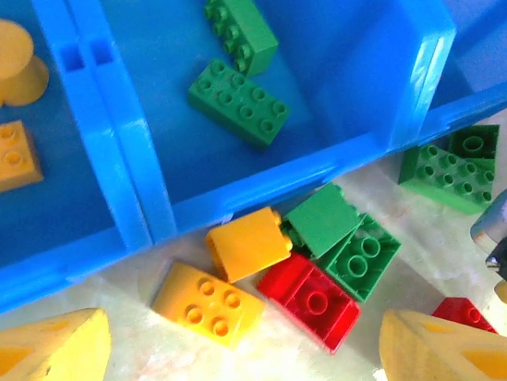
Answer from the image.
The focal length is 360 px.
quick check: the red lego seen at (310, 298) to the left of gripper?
no
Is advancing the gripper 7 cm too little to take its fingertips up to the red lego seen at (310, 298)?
yes
